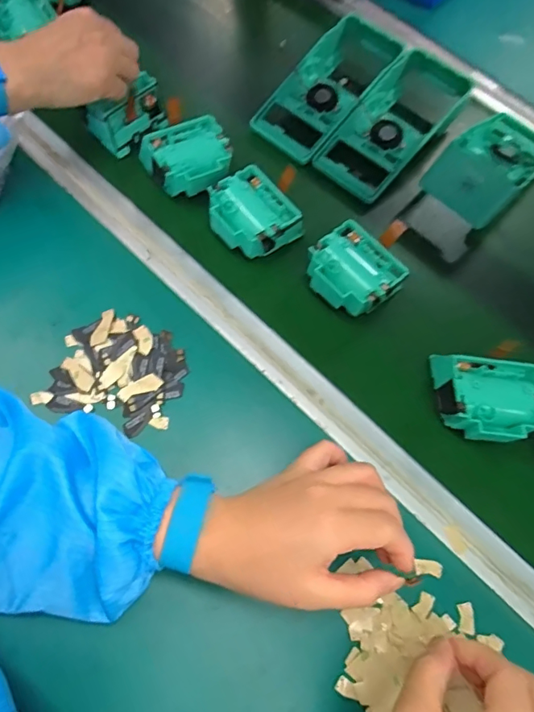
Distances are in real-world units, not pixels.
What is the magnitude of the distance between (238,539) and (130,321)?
8.49 inches

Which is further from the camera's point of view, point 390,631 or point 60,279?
point 60,279

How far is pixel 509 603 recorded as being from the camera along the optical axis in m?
0.38

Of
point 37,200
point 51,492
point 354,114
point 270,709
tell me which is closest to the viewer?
point 51,492

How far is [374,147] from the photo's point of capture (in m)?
0.55

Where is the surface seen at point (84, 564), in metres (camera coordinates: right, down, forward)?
(-0.114, 0.130, 0.282)

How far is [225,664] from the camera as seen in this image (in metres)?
0.33

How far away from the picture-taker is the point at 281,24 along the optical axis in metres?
0.73

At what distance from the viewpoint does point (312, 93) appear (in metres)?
0.56

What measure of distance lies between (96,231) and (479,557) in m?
0.43

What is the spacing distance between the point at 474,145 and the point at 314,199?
174 mm

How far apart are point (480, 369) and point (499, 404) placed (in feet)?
0.10

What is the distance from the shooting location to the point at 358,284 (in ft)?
1.47

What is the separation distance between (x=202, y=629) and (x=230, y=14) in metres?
0.80

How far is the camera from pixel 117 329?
0.41 meters

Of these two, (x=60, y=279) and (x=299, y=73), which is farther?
(x=299, y=73)

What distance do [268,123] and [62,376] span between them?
0.36 m

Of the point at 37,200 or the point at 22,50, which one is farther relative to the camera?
the point at 37,200

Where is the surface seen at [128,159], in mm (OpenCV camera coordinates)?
(-151, -208, 514)

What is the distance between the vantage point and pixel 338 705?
1.080ft

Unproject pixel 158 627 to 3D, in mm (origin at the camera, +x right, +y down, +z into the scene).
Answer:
(-81, 200, 334)

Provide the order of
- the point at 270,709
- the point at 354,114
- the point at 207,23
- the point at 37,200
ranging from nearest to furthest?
the point at 270,709 → the point at 37,200 → the point at 354,114 → the point at 207,23

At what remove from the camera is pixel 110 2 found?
68.5 centimetres
